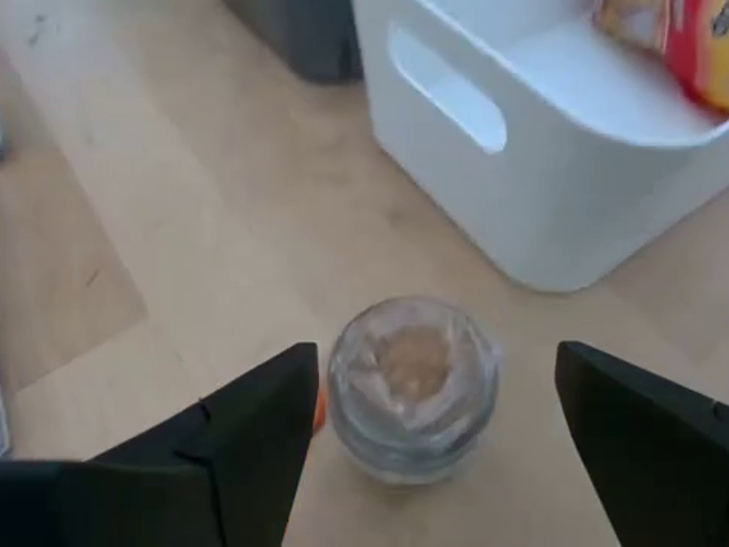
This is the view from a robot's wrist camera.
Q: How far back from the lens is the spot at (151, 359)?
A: 16.7 cm
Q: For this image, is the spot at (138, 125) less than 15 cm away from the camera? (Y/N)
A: N
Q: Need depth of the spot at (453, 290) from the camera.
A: 17.8 cm
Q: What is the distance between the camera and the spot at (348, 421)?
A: 10.6 cm
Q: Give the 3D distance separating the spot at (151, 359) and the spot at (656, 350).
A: 17.2 cm
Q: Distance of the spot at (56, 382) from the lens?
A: 16.4 cm
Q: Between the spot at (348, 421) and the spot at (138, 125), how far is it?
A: 18.8 cm
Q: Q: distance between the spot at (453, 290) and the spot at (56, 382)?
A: 13.7 cm
